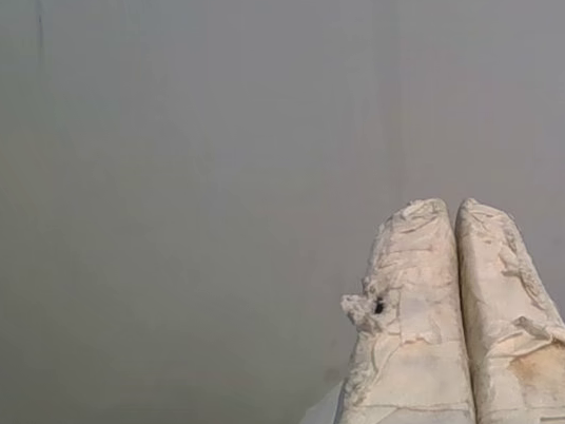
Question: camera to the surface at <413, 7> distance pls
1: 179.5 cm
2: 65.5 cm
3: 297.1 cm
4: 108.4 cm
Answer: 2

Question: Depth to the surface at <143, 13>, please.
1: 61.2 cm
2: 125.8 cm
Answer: 1

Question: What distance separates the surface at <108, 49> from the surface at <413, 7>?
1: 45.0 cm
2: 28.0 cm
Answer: 2

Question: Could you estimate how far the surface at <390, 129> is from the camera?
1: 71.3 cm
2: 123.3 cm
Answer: 1

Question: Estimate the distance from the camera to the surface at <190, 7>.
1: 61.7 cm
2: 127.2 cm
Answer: 1

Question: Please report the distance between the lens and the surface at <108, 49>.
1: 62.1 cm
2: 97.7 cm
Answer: 1

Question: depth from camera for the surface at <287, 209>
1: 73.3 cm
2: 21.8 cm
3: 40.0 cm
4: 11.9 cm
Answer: 1

